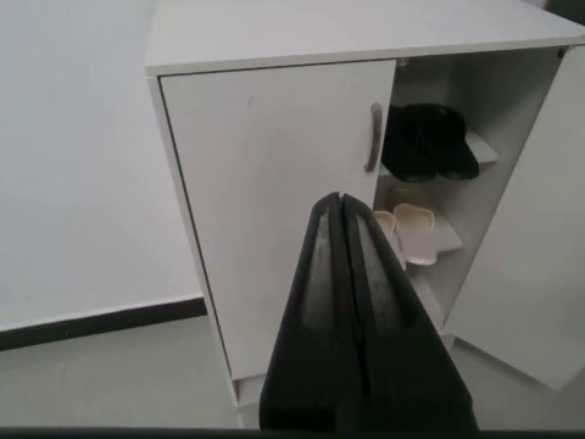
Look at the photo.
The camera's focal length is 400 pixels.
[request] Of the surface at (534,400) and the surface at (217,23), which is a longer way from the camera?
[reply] the surface at (534,400)
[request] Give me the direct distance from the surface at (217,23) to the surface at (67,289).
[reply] approximately 33.4 inches
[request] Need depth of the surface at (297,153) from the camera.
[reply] approximately 21.2 inches
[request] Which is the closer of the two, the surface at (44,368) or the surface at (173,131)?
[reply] the surface at (173,131)
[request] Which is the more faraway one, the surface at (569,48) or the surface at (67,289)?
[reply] the surface at (67,289)
